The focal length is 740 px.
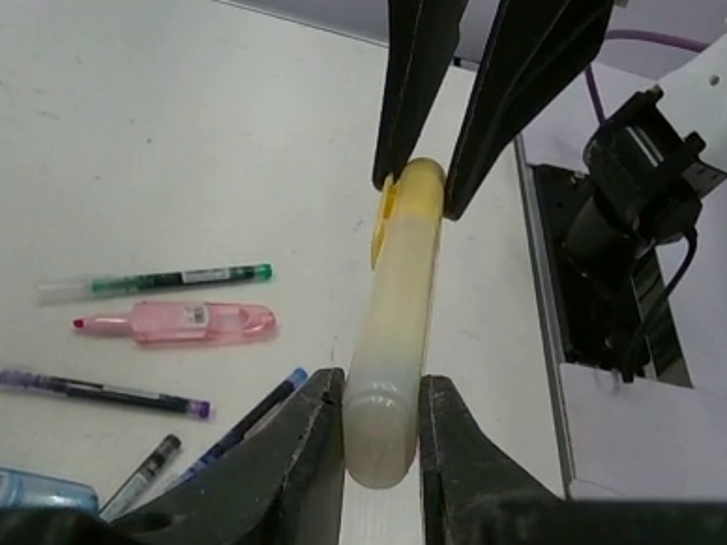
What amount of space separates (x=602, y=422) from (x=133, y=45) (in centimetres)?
46.1

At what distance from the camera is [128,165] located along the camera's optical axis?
0.525 meters

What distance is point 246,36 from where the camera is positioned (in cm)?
65.2

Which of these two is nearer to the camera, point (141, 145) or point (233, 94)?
point (141, 145)

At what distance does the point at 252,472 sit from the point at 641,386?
497 mm

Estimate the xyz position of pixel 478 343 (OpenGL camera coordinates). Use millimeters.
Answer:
(82, -51, -515)

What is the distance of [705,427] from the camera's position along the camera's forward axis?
1.725 ft

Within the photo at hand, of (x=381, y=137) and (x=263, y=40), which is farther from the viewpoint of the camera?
(x=263, y=40)

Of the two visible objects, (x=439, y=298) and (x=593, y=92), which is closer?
(x=439, y=298)

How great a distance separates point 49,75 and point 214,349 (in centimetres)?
25.6

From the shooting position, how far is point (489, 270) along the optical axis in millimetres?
561

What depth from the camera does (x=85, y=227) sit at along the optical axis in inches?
19.01

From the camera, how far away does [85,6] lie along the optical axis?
616 millimetres

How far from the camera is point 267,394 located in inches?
17.54

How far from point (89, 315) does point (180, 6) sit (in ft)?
1.076

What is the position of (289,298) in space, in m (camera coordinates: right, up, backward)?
(-0.048, -0.018, -0.493)

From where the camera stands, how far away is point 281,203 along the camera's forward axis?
0.544 meters

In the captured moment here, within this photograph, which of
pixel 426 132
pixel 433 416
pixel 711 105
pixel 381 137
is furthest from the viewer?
pixel 426 132

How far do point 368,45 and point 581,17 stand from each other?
50.3cm

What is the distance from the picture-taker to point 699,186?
0.485 meters

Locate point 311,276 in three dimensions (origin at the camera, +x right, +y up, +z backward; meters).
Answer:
(-0.035, -0.003, -0.510)

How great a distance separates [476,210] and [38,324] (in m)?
0.335

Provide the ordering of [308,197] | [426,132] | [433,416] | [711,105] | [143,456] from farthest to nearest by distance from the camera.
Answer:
[426,132]
[308,197]
[711,105]
[143,456]
[433,416]
